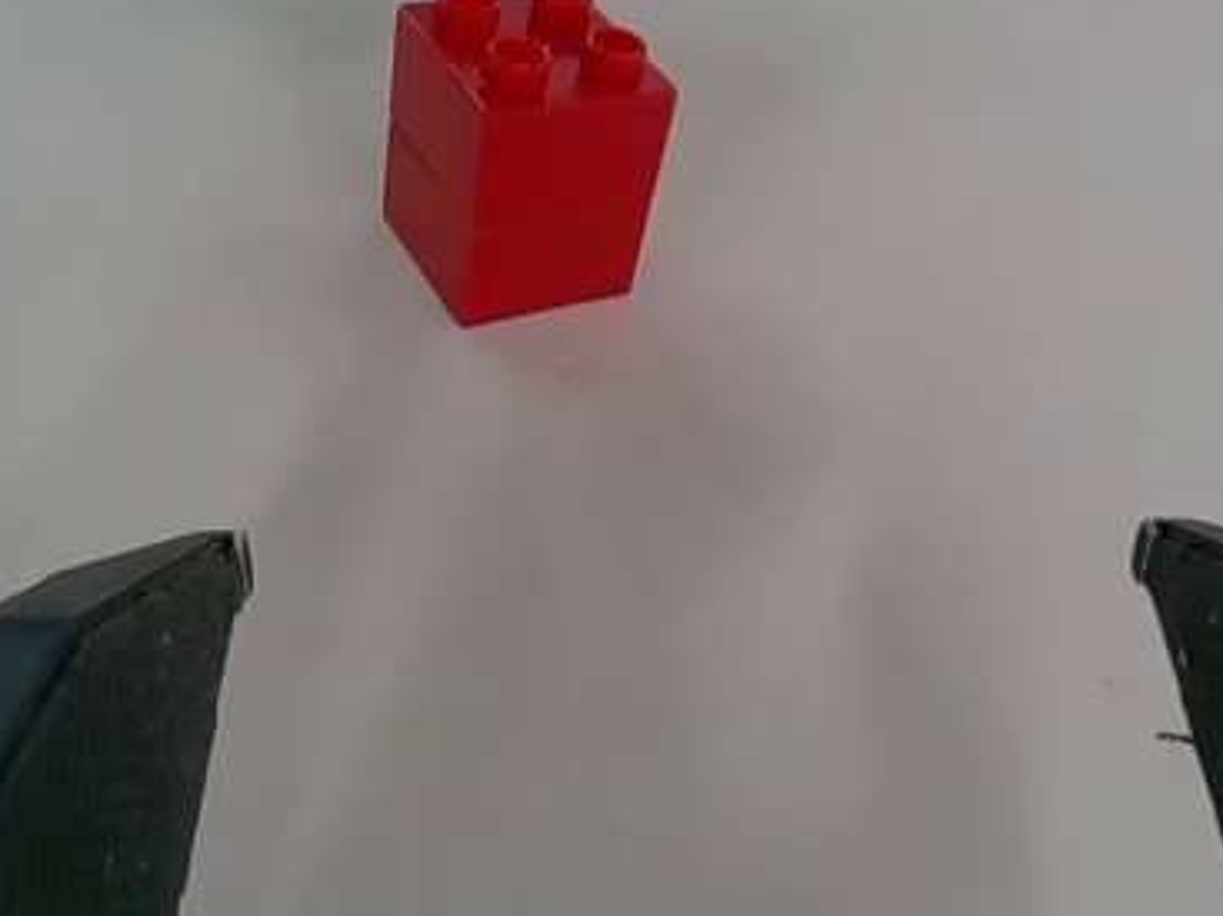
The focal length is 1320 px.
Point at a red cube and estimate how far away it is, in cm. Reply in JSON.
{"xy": [531, 144], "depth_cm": 18.2}
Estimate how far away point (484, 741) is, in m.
0.150
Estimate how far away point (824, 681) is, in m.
0.165
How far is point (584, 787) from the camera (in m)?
0.148
